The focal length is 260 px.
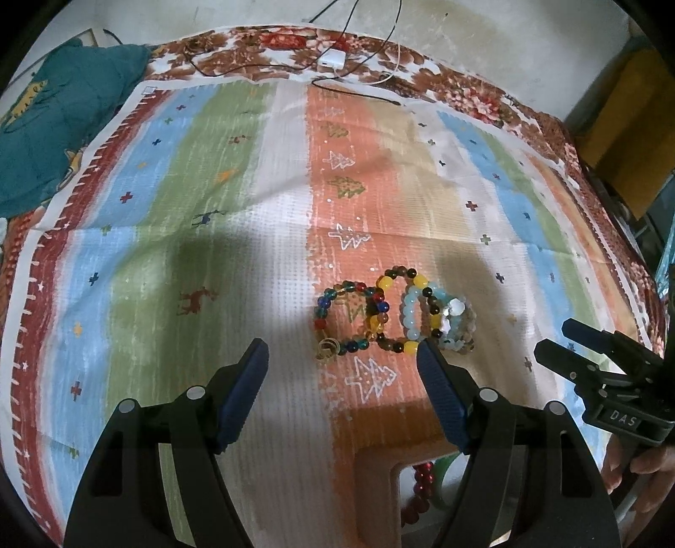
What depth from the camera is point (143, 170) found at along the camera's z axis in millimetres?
244

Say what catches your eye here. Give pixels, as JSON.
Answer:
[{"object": "red bead strand", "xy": [423, 476]}, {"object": "multicoloured glass bead bracelet", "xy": [344, 318]}, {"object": "brown-and-yellow bead bracelet", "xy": [394, 316]}]

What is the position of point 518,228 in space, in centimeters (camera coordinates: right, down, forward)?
(28.5, -8.1, 34.2)

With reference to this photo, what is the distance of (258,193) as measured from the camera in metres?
0.26

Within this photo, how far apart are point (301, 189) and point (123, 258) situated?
19.9cm

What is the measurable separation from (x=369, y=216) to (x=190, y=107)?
38.2 cm

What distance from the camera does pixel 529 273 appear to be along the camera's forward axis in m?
0.30

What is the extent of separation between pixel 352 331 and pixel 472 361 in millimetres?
127

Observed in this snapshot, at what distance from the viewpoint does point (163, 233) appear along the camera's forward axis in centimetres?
21.0

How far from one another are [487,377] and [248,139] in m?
0.41

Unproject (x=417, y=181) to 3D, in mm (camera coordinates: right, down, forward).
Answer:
(105, -136, 332)

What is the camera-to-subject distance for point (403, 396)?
0.638 feet

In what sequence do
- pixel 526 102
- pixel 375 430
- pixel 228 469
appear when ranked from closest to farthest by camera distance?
pixel 228 469
pixel 375 430
pixel 526 102

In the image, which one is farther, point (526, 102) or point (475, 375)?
point (526, 102)

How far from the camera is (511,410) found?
0.200 ft

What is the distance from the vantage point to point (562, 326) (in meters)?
0.27

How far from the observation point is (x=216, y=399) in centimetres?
7.0

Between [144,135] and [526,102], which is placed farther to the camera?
[526,102]
